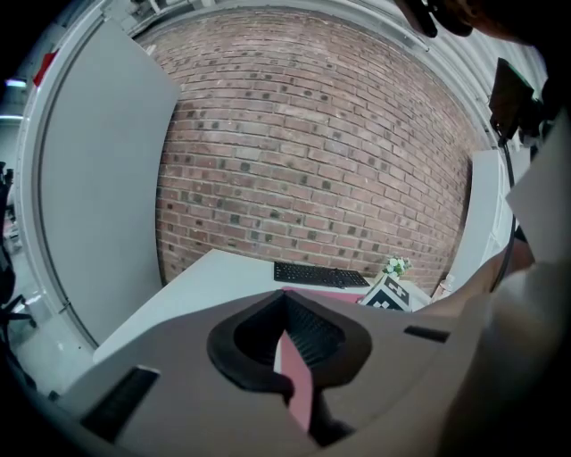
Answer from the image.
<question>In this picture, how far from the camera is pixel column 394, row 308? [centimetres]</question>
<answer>Roughly 14 centimetres.</answer>
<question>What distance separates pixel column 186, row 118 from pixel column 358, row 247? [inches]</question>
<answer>My estimate is 43 inches.</answer>
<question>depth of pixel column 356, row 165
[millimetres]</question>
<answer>549 millimetres.</answer>
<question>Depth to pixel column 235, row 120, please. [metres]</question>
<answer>The camera is 0.49 metres from pixel column 235, row 120.</answer>
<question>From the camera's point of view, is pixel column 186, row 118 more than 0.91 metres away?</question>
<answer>nope</answer>
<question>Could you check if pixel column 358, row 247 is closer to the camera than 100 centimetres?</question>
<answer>yep</answer>
